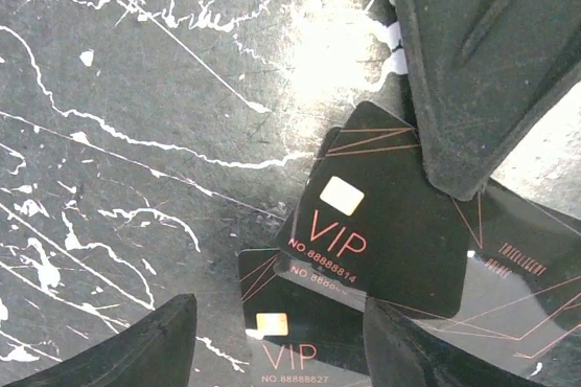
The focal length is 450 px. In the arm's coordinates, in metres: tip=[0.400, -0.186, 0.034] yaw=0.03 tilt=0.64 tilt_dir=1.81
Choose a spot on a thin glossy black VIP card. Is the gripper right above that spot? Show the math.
Thin glossy black VIP card: pixel (303, 327)
Spot straight below the gripper: (282, 296)
Offset right in the picture: about 0.008 m
Offset up in the picture: about -0.011 m
Picture right, in the arm's axes = (cos(yaw), sin(yaw)) = (cos(0.03), sin(0.03)) = (1.000, 0.030)
Picture up, in the arm's axes = (-sin(yaw), cos(yaw)) = (-0.030, 1.000)
Move = offset right * picture right + offset up * picture up = 0.008 * (1.000, 0.030) + (-0.011) * (-0.030, 1.000) = (0.008, -0.011) m
Target = tip + move = (0.400, -0.186) + (0.008, -0.011) = (0.408, -0.197) m
Length of the move = sqrt(0.008^2 + (-0.011)^2) = 0.014 m
Lined up (within 0.02 m)? 0.014 < 0.02, so yes
